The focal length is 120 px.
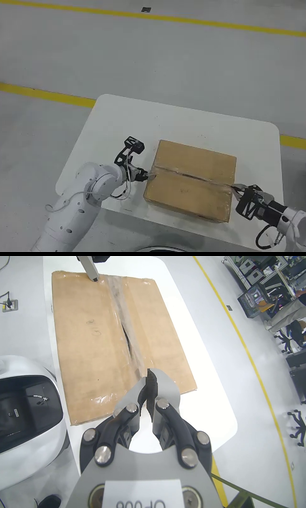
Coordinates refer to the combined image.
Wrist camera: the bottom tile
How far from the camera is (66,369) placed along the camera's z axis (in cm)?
18.0

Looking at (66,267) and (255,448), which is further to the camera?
(255,448)

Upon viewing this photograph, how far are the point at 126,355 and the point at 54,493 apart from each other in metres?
1.032

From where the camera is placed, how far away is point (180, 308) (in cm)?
55.0

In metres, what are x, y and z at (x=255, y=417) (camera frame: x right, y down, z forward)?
(1.469, 0.545, 1.445)

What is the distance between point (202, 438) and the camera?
6.7 centimetres

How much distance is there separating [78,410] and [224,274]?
143.02 inches

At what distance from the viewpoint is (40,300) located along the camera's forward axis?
0.931m

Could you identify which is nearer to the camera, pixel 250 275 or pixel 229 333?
pixel 229 333

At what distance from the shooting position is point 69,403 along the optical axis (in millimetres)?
169

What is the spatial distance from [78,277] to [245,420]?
193.7 cm

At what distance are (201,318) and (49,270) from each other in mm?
1692

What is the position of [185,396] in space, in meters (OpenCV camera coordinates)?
(0.139, 0.072, 0.430)

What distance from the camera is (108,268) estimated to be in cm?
47.4

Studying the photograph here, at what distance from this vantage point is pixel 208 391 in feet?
1.550

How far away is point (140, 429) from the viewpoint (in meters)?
0.345
